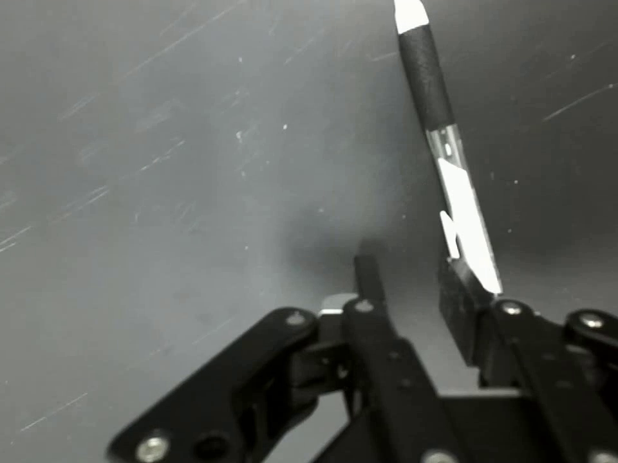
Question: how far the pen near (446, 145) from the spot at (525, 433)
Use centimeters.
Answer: 11.2 centimeters

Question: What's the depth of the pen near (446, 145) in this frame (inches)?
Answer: 6.8 inches

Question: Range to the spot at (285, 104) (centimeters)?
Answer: 18.2 centimeters

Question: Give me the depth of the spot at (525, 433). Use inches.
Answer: 3.3 inches

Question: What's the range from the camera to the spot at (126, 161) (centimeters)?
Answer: 19.7 centimeters

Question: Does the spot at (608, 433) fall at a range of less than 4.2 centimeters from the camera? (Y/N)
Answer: N

